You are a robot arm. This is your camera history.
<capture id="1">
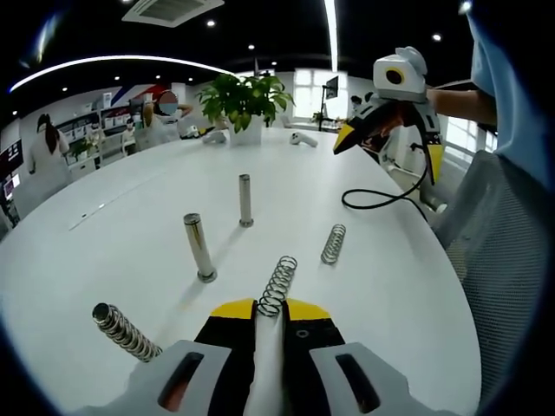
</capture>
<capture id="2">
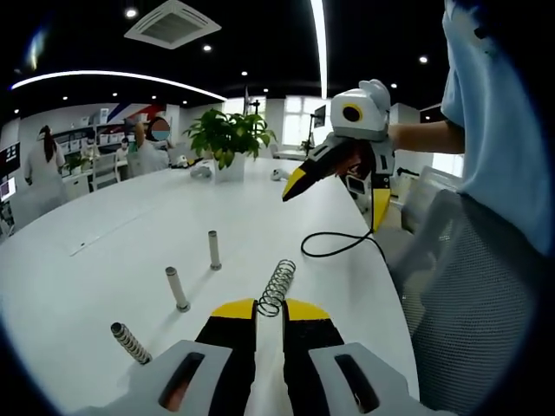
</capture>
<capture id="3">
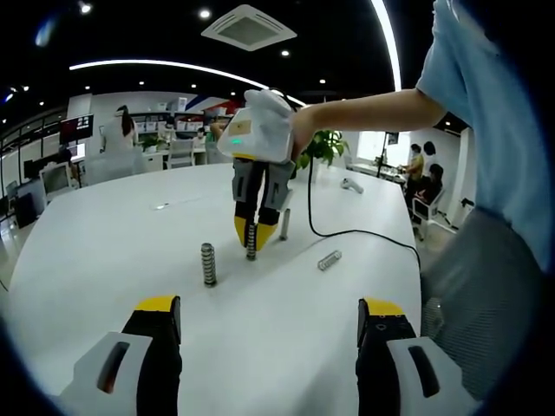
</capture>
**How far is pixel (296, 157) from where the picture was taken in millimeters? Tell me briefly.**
Pixel (296, 157) sits about 222mm away.

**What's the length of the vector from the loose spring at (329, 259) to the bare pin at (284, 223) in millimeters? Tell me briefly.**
Just about 103mm.

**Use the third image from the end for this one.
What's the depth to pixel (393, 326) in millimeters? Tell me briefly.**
Maybe 95mm.

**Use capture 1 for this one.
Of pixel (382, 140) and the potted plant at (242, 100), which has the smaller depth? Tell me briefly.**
That's the potted plant at (242, 100).

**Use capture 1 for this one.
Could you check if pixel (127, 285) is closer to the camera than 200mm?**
yes

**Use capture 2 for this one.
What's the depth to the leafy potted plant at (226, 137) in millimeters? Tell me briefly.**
Close to 679mm.

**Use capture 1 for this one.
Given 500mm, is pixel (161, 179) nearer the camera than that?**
yes

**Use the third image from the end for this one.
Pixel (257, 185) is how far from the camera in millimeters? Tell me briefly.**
Around 319mm.

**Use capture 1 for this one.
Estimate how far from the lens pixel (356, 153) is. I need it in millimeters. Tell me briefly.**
It's roughly 664mm from the lens.

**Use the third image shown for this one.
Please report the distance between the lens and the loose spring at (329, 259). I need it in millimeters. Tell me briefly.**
Roughly 270mm.

